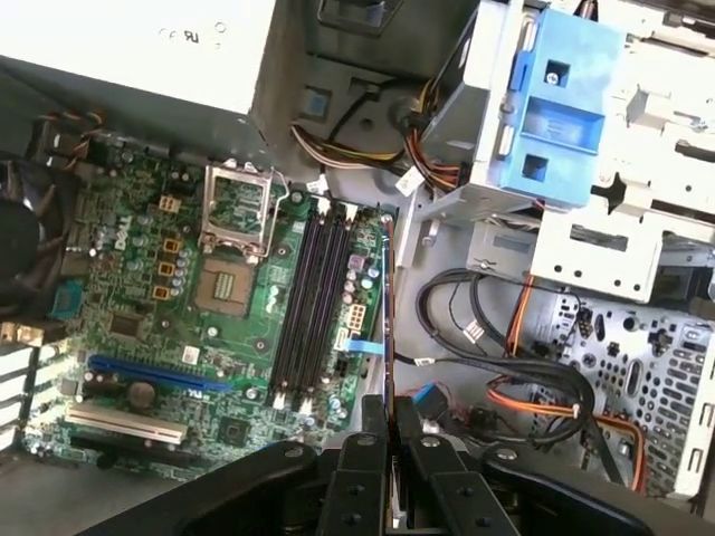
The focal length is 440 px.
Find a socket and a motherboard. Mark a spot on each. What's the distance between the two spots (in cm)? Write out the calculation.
Socket: pixel (236, 269), depth ~ 33.9 cm
Motherboard: pixel (135, 280), depth ~ 33.7 cm
Offset across the image ~ 7.8 cm
Depth offset = 33.9 - 33.7 = 0.2 cm
Distance = sqrt(offset across the image**2 + depth offset**2) = sqrt(7.8**2 + 0.2**2) = 7.8 cm
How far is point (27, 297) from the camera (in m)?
0.261
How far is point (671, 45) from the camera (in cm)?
21.1
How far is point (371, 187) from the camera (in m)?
0.355
